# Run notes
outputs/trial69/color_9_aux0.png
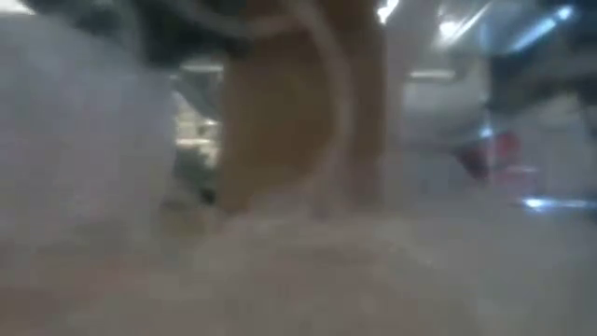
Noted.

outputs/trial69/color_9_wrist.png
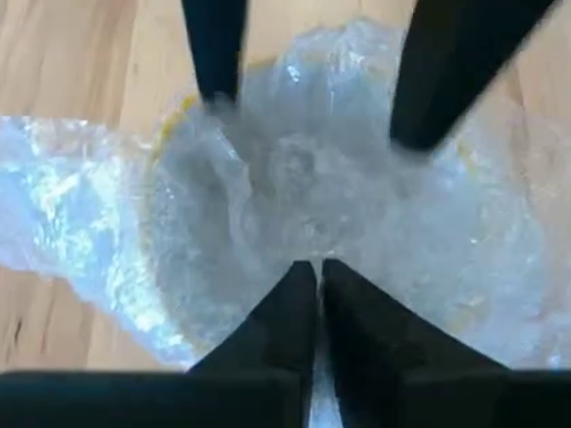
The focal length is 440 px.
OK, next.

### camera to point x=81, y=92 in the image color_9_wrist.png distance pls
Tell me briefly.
Somewhere near 21 centimeters.

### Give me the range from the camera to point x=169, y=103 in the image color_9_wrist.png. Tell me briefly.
Estimated at 21 centimeters.

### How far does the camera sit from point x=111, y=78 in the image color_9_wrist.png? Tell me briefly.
Close to 21 centimeters.

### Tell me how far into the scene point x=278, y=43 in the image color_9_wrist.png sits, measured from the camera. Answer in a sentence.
The camera is 22 centimeters from point x=278, y=43 in the image color_9_wrist.png.

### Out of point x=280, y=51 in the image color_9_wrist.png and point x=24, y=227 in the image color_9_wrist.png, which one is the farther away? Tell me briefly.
point x=280, y=51 in the image color_9_wrist.png

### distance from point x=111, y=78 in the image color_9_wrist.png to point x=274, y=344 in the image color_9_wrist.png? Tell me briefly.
Just about 19 centimeters.

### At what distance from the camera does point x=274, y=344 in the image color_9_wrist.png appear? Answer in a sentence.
It's about 6 centimeters away.

